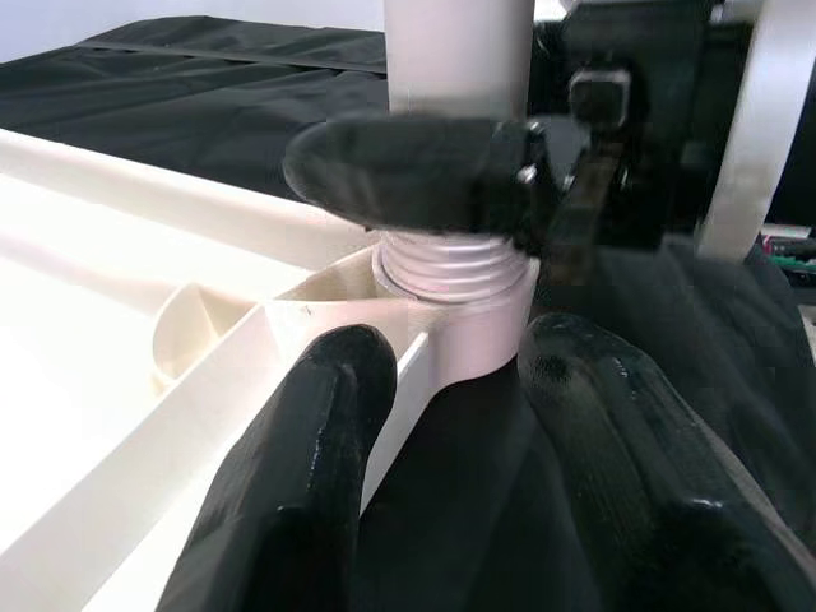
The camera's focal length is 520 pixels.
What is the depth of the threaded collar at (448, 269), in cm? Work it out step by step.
Real span ~ 4.4 cm
Edge pixels: (373, 265), (524, 274)
Apparent span = sqrt((524 - 373)**2 + (274 - 265)**2) = 151 px
Depth = focal length * real span / apparent span = 520 * 4.4 / 151 = 15.2 cm
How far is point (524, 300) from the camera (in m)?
0.159
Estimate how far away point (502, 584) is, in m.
0.123
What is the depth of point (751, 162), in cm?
9.0
